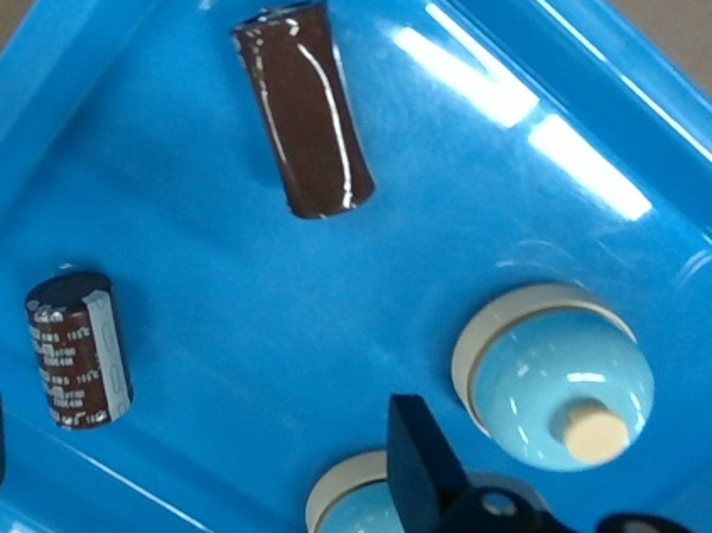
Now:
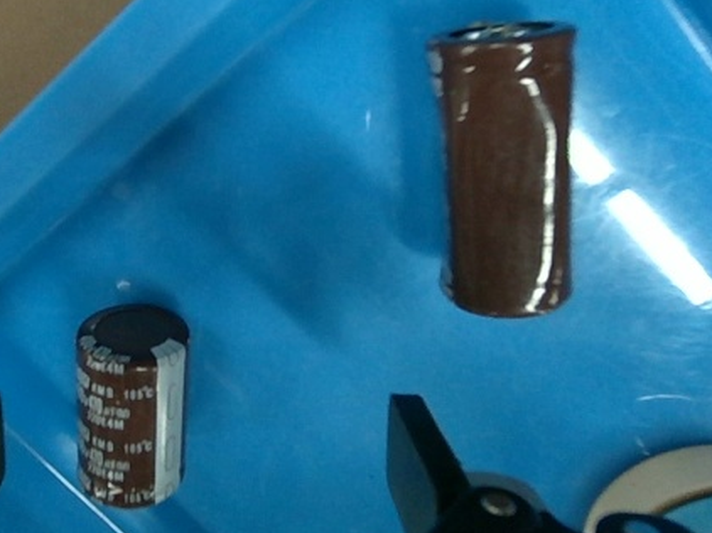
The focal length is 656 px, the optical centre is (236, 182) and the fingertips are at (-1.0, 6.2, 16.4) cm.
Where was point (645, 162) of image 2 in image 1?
[417, 86]
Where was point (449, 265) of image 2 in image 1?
[284, 188]
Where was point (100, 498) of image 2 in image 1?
[69, 425]
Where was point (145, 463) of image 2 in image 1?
[96, 388]
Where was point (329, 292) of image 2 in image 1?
[214, 230]
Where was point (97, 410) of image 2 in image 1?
[50, 354]
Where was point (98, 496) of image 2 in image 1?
[67, 424]
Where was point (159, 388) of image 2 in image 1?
[94, 327]
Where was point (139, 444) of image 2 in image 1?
[88, 374]
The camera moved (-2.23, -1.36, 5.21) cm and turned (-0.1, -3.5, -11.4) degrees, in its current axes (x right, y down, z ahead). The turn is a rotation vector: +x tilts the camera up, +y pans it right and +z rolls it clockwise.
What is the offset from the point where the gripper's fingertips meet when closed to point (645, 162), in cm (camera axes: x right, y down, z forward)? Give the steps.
Same point in image 1: (417, 86)
Lens distortion: small
Corrected for the turn = (417, 86) rotated by (0.1, 3.5, 11.4) degrees = (477, 125)
Parallax in x = 477 − 645 = -168 px
Pixels from centre = 477 − 236 = 241 px
Depth = (focal length × move right − pixels from centre × move ahead) / parallax = (656 × (-2.23) − 241 × 5.21) / (-168) = (-1462.88 − 1255.61) / (-168) = -2718.49 / (-168) = 16.2 cm
Right of the camera = (x − centre x) × depth / focal length = (645 − 236) × 16.2 / 656 = 10.1 cm
Down from the camera = (y − centre y) × depth / focal length = (162 − 182) × 16.2 / 656 = -0.5 cm
Offset = (right, down, depth) − fingertips = (10.1, -0.5, 16.2) − (-1.0, 6.2, 16.4) = (11.1, -6.7, -0.2) cm
Between the fingers? no
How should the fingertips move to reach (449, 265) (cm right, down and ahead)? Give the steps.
Same point in image 1: (284, 188)
Lens distortion: small
Corrected for the turn = (284, 188) rotated by (0.1, 3.5, 11.4) degrees = (322, 200)
Parallax in x = 322 − 449 = -127 px
Pixels from centre = 322 − 236 = 86 px
Depth = (focal length × move right − pixels from centre × move ahead) / parallax = (656 × (-2.23) − 86 × 5.21) / (-127) = (-1462.88 − 448.06) / (-127) = -1910.94 / (-127) = 15.0 cm
Right of the camera = (x − centre x) × depth / focal length = (449 − 236) × 15.0 / 656 = 4.9 cm
Down from the camera = (y − centre y) × depth / focal length = (265 − 182) × 15.0 / 656 = 1.9 cm
Offset = (right, down, depth) − fingertips = (4.9, 1.9, 15.0) − (-1.0, 6.2, 16.4) = (5.9, -4.3, -1.4) cm
Between the fingers? no
